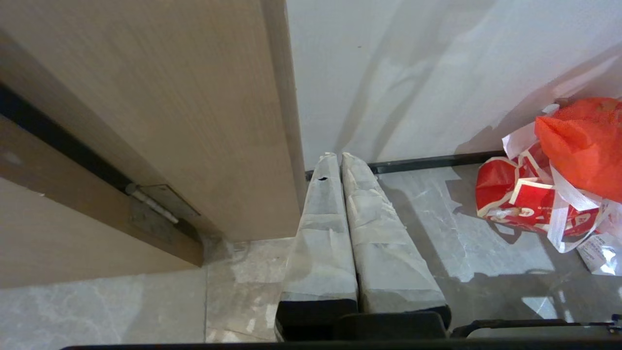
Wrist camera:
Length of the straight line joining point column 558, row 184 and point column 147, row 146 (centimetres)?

roughly 68.2 centimetres

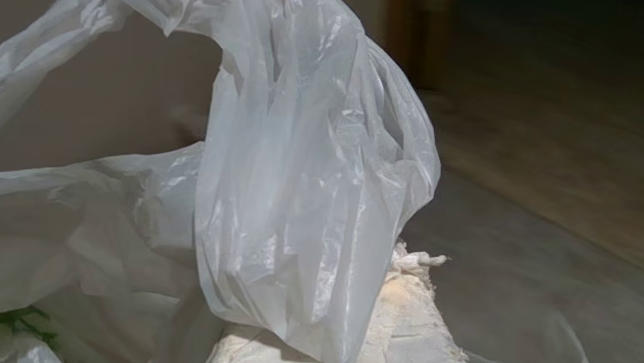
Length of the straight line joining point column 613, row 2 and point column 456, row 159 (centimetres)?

roughly 94.0 centimetres

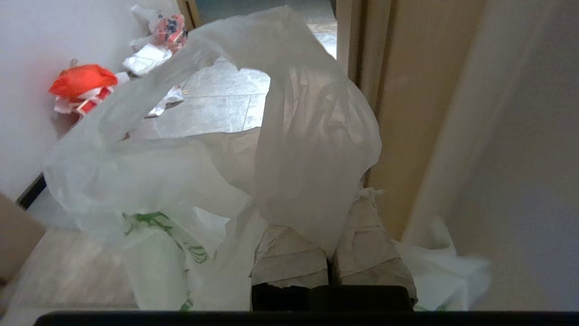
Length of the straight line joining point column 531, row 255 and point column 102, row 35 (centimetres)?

roughly 192.4 centimetres

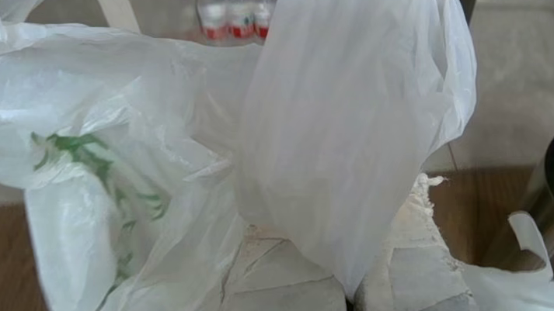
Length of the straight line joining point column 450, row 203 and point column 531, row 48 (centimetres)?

roughly 51.1 centimetres

